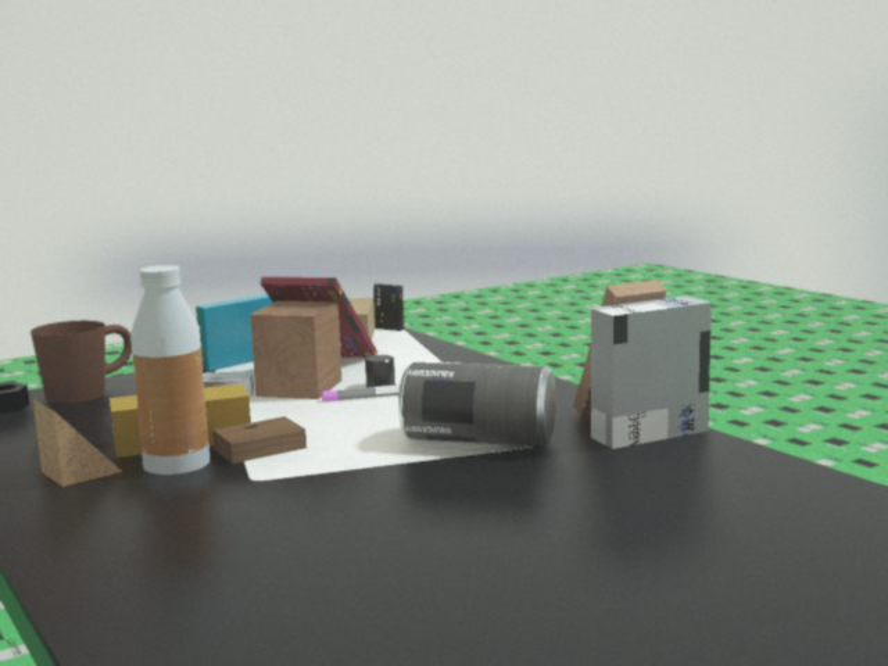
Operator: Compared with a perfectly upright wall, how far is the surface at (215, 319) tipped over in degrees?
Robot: 0 degrees
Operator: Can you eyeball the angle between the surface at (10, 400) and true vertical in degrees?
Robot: 1 degree
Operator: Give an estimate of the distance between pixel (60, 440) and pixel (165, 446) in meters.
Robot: 0.079m
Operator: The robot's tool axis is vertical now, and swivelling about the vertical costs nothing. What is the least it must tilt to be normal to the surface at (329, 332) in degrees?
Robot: 90 degrees
